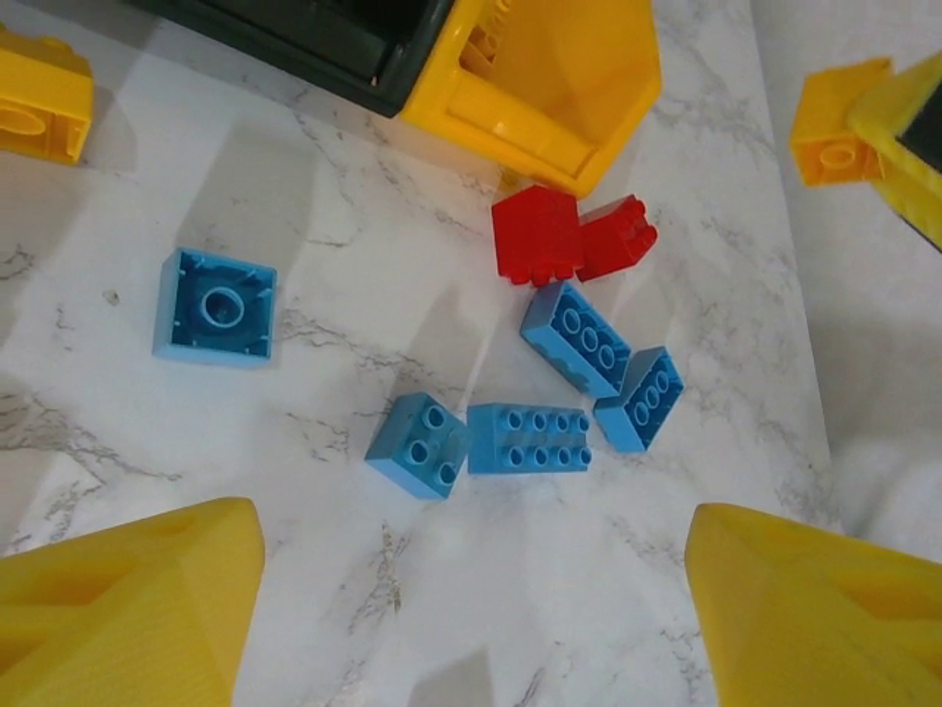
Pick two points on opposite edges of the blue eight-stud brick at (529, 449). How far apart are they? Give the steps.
Real span ≈ 3.0 cm
Opposite edges: (529, 407), (529, 473)
Span in the image = 473 - 407 = 66 px
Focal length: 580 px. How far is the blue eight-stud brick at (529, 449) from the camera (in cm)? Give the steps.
Depth = focal length * real span / span in the image = 580 * 3.0 / 66 = 26.4 cm
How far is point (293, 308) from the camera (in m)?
0.220
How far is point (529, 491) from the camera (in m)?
0.286
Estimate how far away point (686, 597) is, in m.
0.361
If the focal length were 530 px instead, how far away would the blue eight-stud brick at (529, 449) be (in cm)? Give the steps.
Depth = focal length * real span / span in the image = 530 * 3.0 / 66 = 24.1 cm
